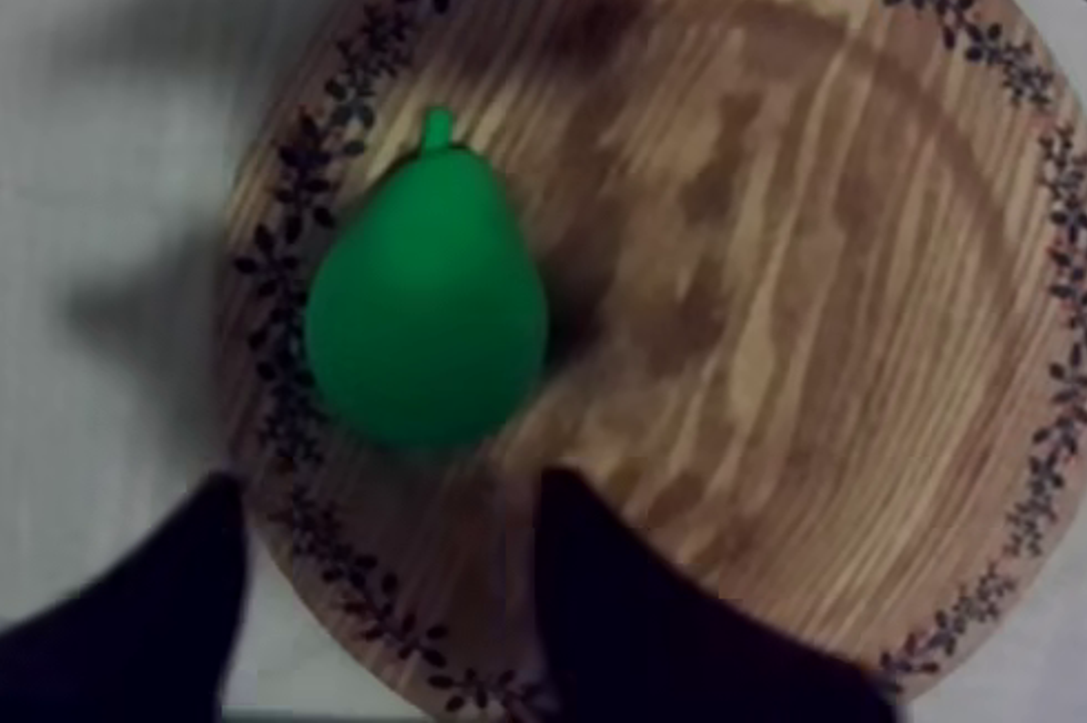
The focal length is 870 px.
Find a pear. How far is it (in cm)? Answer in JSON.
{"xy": [431, 311], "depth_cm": 20.7}
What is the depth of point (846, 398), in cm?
25.1
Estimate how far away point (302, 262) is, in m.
0.26
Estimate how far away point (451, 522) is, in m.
0.27
